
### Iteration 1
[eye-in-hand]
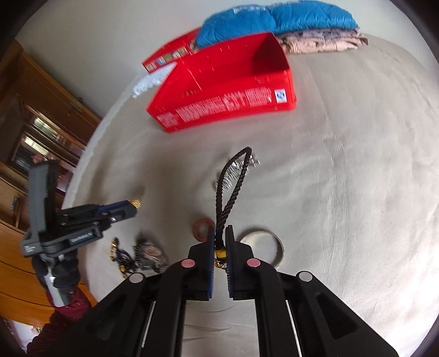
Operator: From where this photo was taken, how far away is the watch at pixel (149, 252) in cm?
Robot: 20 cm.
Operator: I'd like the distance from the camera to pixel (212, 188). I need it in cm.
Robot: 22 cm.
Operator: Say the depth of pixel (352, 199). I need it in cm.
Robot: 14 cm.
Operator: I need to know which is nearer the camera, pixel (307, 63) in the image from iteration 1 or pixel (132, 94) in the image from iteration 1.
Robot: Pixel (307, 63) in the image from iteration 1.

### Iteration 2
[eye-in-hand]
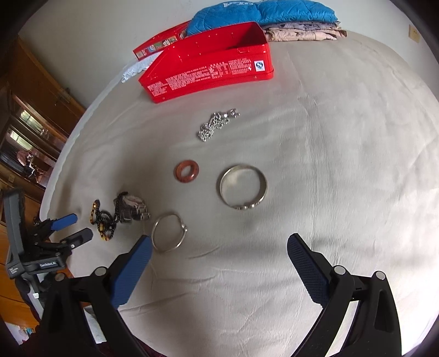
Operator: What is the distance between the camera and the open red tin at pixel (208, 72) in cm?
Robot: 23 cm.
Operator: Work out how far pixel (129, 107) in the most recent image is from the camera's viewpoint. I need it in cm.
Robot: 35 cm.

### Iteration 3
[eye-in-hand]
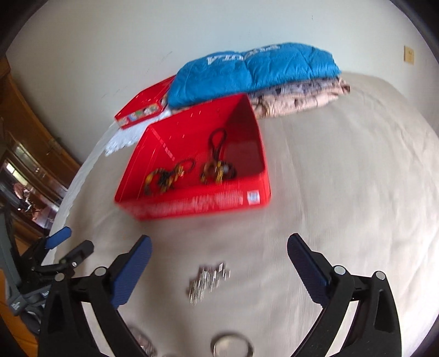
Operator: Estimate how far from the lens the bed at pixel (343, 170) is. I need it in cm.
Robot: 22 cm.
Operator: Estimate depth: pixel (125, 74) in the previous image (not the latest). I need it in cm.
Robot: 48 cm.

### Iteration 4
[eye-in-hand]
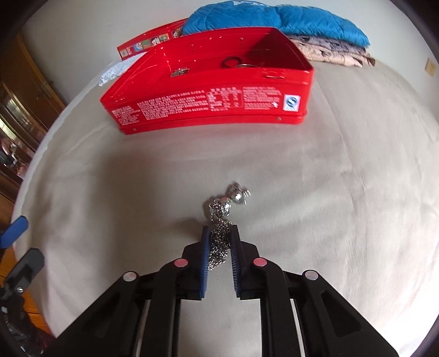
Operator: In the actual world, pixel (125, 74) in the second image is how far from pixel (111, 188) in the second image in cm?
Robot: 55 cm.
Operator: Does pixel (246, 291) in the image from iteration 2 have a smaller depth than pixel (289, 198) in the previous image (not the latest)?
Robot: Yes.
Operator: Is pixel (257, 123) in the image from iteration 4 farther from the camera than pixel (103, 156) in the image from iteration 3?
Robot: No.
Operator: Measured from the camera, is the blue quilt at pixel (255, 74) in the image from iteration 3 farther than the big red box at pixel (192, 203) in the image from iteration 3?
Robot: Yes.
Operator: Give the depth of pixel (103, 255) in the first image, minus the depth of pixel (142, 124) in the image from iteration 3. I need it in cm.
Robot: -22 cm.
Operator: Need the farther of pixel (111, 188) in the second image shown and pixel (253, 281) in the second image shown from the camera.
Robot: Pixel (111, 188) in the second image shown.
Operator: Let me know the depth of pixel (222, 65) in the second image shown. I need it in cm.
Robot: 22 cm.
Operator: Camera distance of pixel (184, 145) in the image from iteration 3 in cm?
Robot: 38 cm.
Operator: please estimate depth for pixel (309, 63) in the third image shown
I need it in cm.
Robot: 27 cm.
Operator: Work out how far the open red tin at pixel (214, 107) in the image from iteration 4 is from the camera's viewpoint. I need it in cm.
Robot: 16 cm.
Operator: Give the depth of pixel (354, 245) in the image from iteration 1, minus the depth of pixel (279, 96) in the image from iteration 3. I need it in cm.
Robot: -21 cm.
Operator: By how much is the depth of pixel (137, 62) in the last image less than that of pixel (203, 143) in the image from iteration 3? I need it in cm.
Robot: 15 cm.
